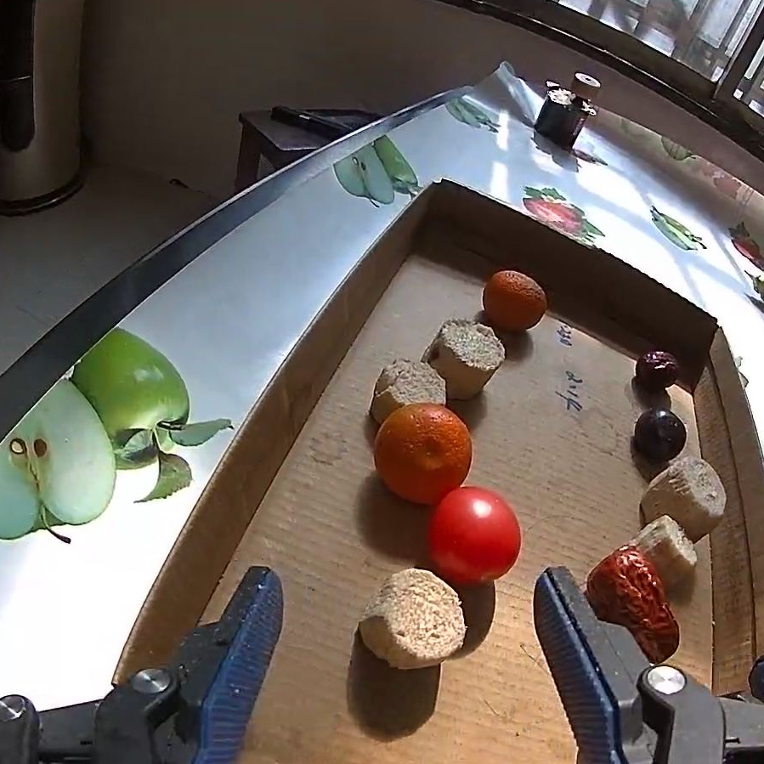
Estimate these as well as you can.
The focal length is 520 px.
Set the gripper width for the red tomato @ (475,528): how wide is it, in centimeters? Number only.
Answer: 2.9
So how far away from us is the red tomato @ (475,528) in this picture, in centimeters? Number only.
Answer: 15.4
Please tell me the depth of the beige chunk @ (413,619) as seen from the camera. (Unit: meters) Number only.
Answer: 0.137
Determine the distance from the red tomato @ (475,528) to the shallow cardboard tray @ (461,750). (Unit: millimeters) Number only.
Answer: 69
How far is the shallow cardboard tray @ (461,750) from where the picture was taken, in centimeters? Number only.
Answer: 13.6
